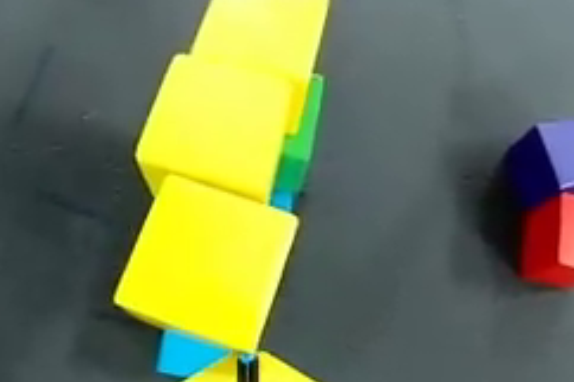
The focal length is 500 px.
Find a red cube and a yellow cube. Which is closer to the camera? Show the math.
Red cube: at (568, 231), depth: about 16.7 cm
Yellow cube: at (205, 271), depth: about 10.0 cm
Comparison: 10.0 < 16.7
Closer: yellow cube
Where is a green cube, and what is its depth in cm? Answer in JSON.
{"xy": [300, 145], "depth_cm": 14.5}
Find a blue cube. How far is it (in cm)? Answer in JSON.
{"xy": [188, 354], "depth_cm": 14.7}
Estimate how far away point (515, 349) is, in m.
0.178
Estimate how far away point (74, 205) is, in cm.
19.7
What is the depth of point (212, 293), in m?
0.098
